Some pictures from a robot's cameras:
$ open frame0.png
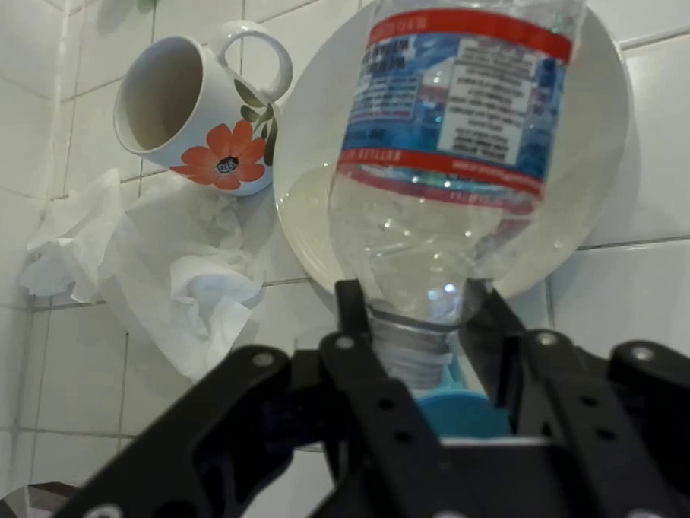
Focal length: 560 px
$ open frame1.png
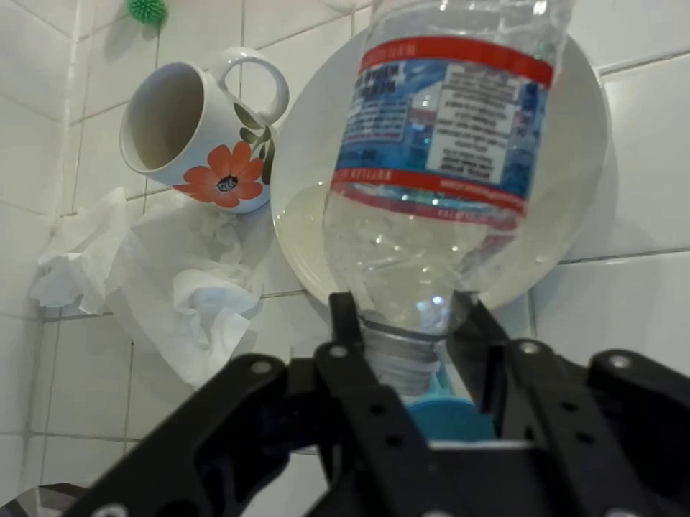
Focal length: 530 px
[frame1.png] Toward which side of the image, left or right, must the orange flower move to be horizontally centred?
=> right
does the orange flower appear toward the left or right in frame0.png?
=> left
